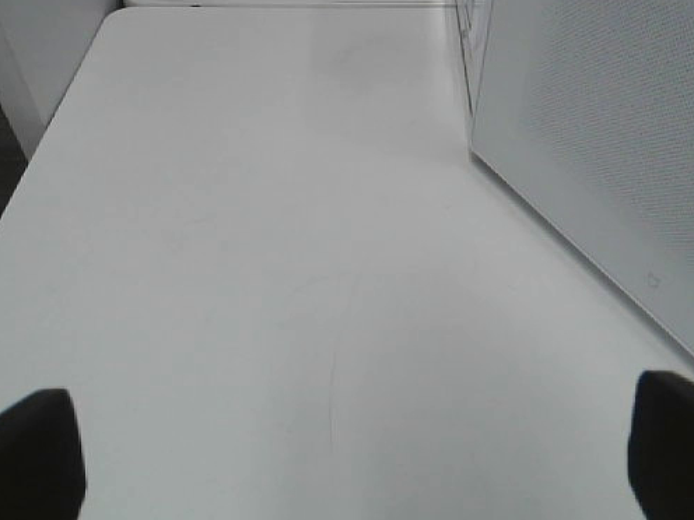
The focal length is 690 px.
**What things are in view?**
White flat surface, grey textured panel, two black gripper fingertips

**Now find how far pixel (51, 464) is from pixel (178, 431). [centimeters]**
30.0 cm.

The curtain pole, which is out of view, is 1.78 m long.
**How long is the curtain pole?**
The curtain pole is 1.78 m long.

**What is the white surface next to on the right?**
A grey textured panel

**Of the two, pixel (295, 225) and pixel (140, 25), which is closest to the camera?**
Pixel (295, 225).

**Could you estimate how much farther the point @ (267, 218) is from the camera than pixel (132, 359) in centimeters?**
7.7 cm.

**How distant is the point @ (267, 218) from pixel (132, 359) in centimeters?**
14.2 cm.

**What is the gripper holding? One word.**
Nothing

